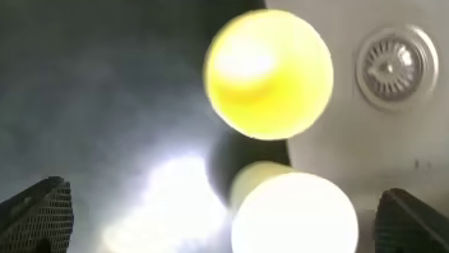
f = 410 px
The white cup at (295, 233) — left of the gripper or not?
Nope
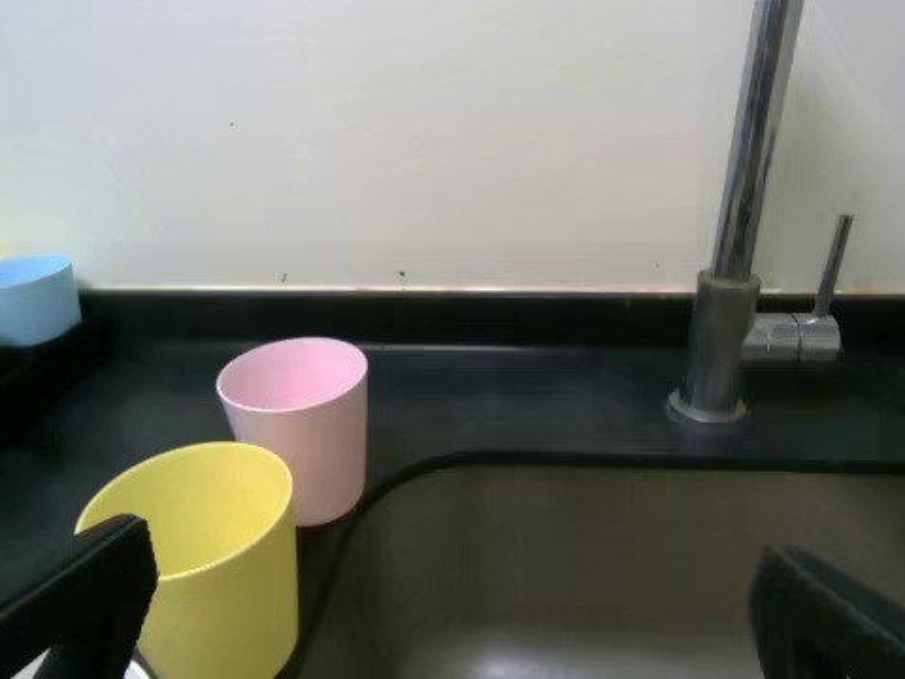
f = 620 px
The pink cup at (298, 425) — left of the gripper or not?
Yep
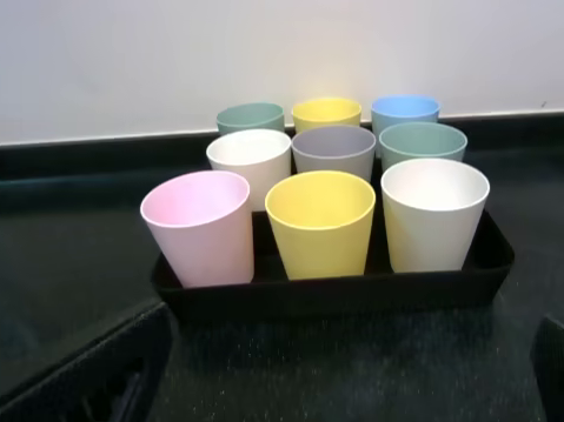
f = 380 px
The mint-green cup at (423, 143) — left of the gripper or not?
Nope
